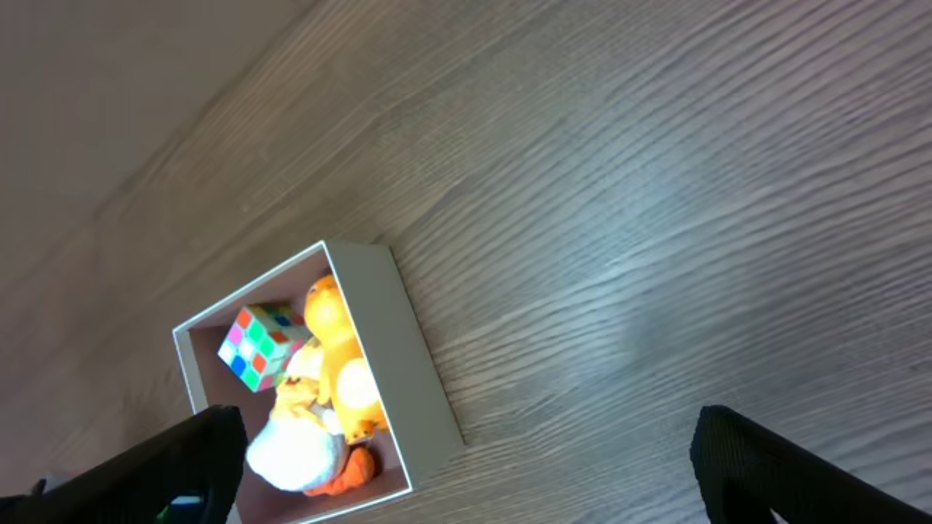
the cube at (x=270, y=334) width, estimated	0.08 m
